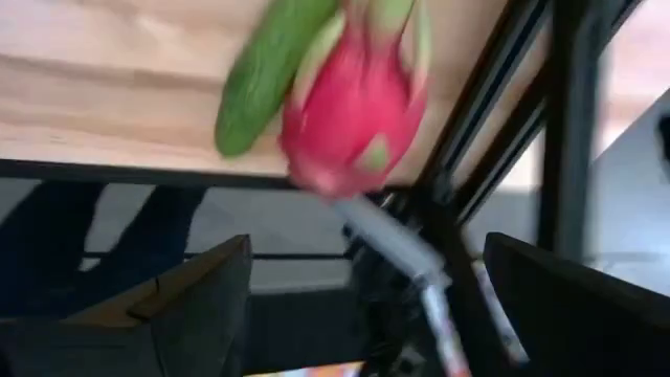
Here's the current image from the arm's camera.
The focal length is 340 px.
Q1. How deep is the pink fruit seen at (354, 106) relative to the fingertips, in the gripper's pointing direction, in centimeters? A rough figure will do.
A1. Estimated 10 centimeters.

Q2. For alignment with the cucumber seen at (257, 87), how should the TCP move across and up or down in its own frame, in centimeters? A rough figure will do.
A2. It's 6 centimeters left and 4 centimeters up in the gripper's frame.

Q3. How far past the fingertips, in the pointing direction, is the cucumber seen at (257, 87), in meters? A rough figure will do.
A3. 0.13 meters more.

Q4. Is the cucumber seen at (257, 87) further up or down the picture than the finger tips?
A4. In the picture, the cucumber seen at (257, 87) appears further up.

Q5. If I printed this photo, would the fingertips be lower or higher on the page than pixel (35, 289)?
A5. The fingertips are higher in the photo.

